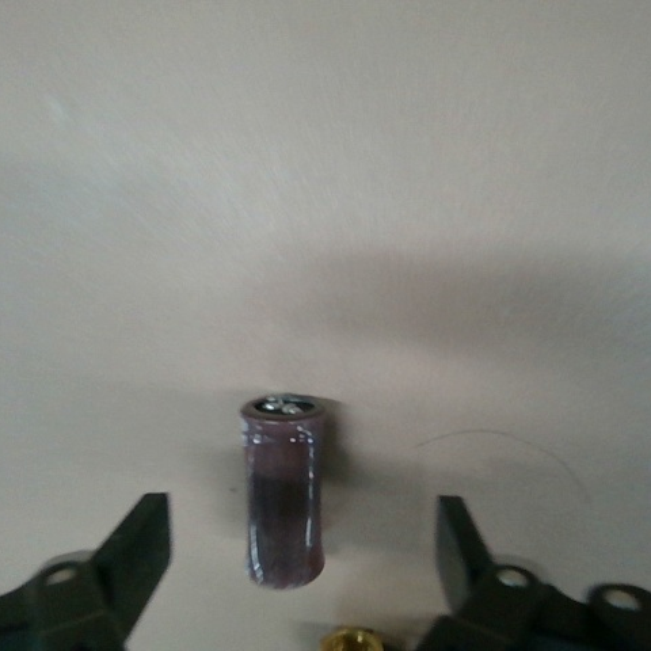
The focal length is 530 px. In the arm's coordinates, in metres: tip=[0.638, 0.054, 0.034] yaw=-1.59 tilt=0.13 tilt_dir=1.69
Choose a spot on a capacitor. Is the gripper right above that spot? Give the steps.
Capacitor: at (285, 488)
Going straight down, the gripper lands at: (311, 507)
Gap right in the picture ≈ -0.008 m
Gap up in the picture ≈ 0.008 m
Picture right, in the arm's axes = (cos(yaw), sin(yaw)) = (cos(-1.59), sin(-1.59)) = (-0.019, -1.000)
Picture up, in the arm's axes = (-sin(yaw), cos(yaw)) = (1.000, -0.019)
Move = gap right · picture right + gap up · picture up = -0.008 · (-0.019, -1.000) + 0.008 · (1.000, -0.019) = (0.008, 0.008) m
Goal = tip + move = (0.638, 0.054) + (0.008, 0.008) = (0.646, 0.062) m
Length of the move = √(0.008² + 0.008²) = 0.011 m
Lined up (within 0.02 m)? 0.011 < 0.02, so yes
